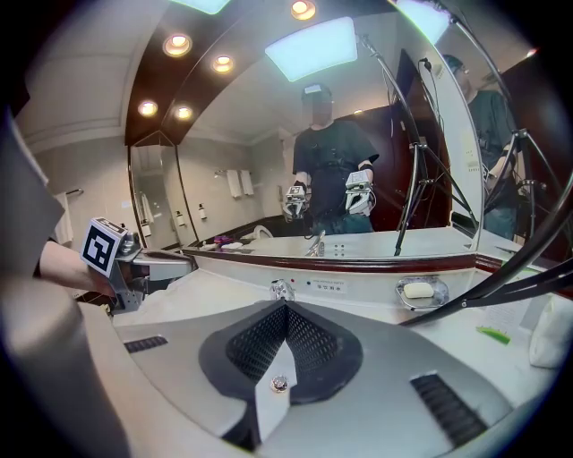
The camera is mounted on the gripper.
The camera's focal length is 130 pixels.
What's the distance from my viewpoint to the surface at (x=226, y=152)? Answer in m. Roughly 1.620 m.
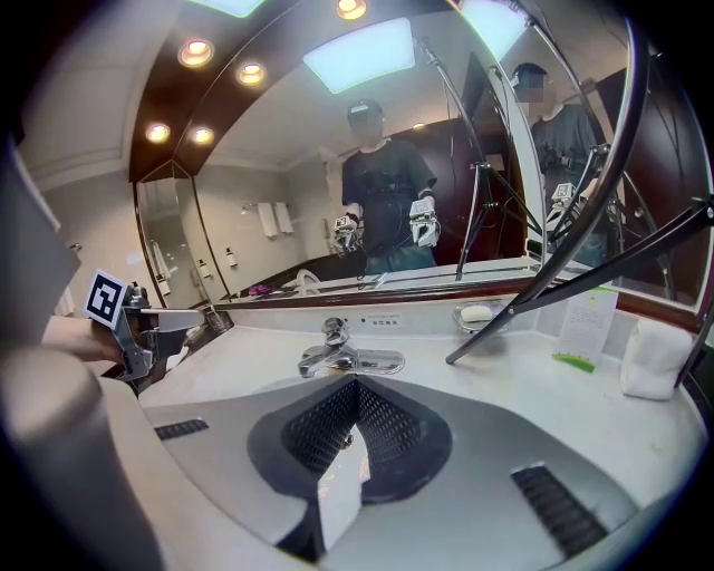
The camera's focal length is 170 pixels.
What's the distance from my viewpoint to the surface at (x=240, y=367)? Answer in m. Roughly 0.441 m.
